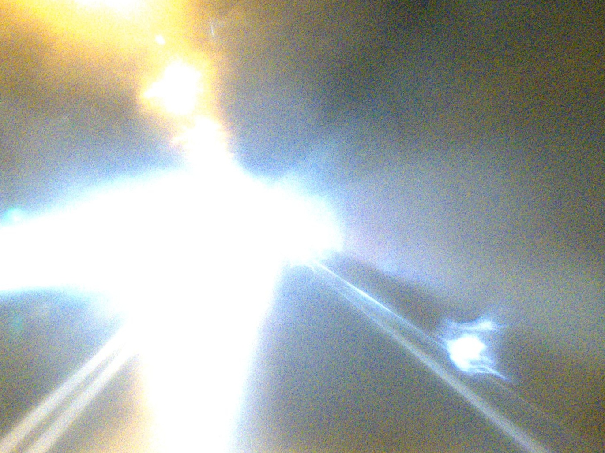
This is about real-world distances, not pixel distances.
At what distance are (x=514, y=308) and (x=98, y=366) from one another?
550 cm

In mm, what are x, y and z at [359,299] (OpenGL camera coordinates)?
(1067, -1321, -13536)

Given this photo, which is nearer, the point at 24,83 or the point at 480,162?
the point at 480,162

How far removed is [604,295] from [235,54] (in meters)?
10.7

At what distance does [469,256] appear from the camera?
1187 centimetres

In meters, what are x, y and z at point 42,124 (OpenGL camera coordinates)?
(-7.79, 2.92, -20.98)

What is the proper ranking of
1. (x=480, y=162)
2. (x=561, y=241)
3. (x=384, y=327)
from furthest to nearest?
(x=480, y=162)
(x=384, y=327)
(x=561, y=241)

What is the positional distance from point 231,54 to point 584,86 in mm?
9778

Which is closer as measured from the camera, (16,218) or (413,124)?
(413,124)

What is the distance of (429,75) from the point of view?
1337 centimetres

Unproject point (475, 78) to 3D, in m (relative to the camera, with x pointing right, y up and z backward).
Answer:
(2.69, 2.20, -11.20)

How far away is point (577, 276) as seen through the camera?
794cm

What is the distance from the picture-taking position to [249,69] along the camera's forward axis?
16.2 meters

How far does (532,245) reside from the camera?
9.37m

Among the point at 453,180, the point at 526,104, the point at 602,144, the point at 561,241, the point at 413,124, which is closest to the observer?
the point at 602,144

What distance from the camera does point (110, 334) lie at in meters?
8.30

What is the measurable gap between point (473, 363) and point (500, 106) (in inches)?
172

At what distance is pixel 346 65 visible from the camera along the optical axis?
17.2m

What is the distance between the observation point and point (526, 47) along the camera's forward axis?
9.13 meters

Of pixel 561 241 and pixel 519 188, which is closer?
pixel 561 241

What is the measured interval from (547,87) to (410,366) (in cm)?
369

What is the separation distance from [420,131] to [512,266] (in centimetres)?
590

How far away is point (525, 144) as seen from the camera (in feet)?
31.8
